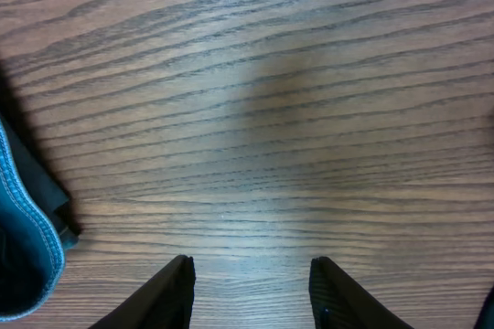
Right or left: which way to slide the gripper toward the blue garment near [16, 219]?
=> left
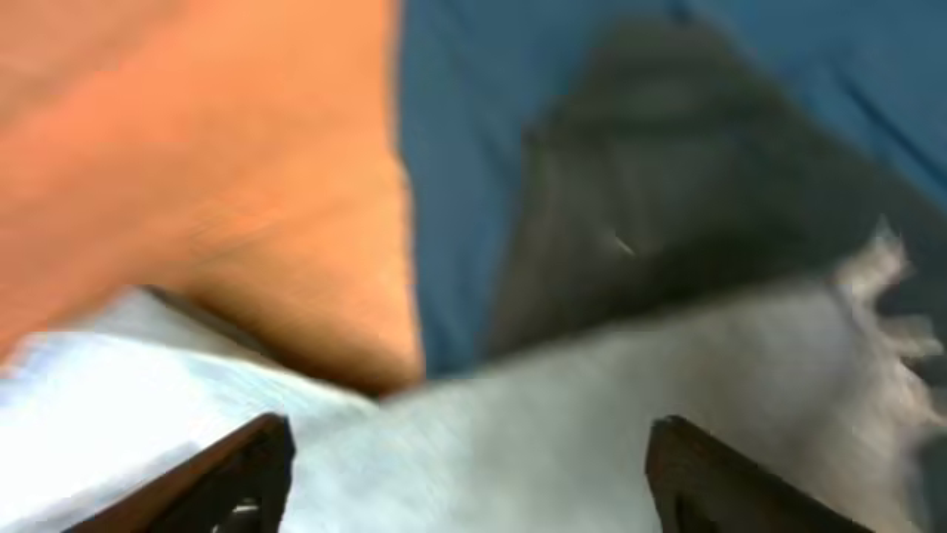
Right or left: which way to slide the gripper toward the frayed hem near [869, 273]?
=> right
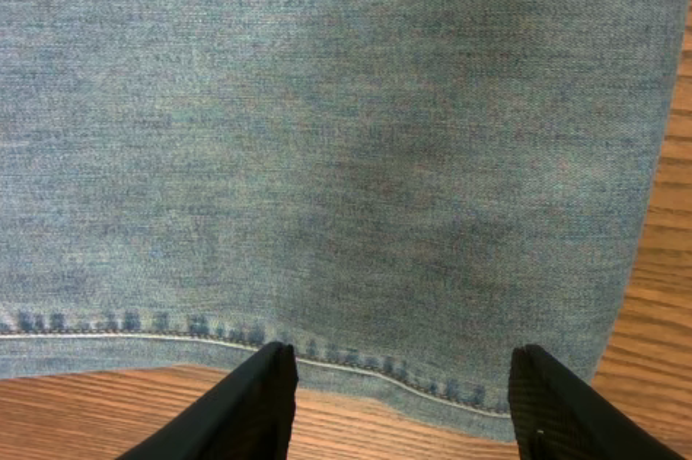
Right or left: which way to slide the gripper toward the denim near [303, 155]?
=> left
